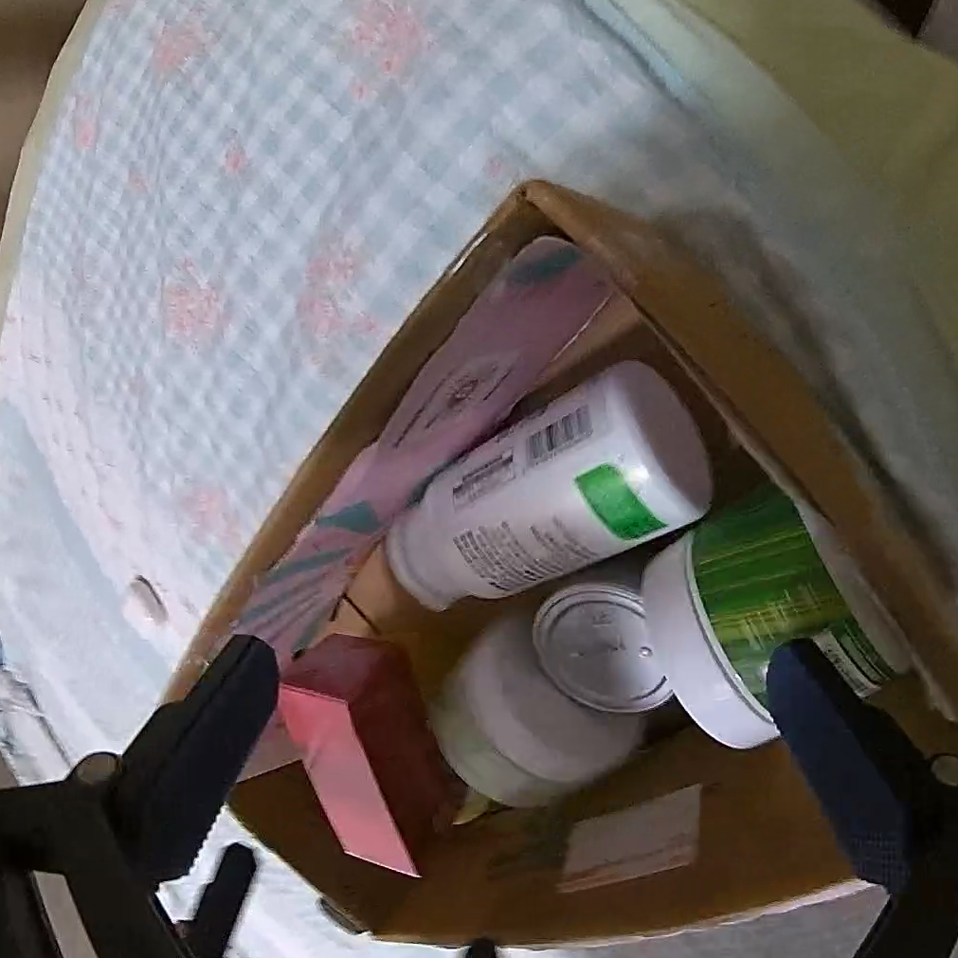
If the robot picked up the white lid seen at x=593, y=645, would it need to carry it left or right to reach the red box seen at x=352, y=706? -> Left.
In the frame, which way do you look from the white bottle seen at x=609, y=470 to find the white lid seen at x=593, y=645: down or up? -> Down.
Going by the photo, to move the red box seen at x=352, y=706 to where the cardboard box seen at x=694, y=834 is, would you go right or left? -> Right.
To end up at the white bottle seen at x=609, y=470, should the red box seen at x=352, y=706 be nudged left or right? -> Right.
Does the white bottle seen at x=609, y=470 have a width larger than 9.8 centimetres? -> No.
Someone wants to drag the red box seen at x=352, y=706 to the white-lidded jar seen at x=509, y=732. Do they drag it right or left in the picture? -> Right.
